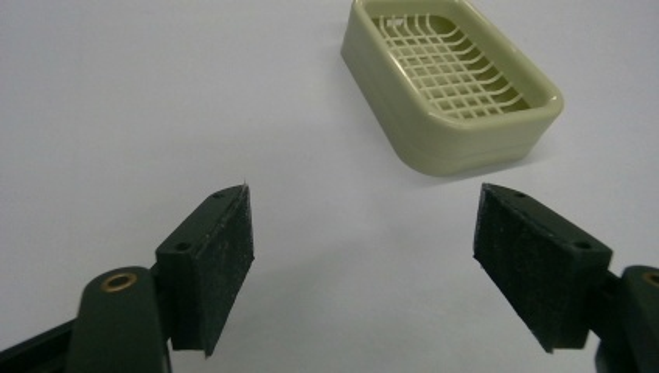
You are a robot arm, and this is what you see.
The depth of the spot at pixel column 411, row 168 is 6.9 in.
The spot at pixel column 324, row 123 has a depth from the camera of 7.4 in.
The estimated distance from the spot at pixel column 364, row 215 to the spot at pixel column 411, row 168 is 1.6 in.
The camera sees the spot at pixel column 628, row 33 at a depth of 11.3 in.
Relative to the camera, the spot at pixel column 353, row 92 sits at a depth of 8.1 in.
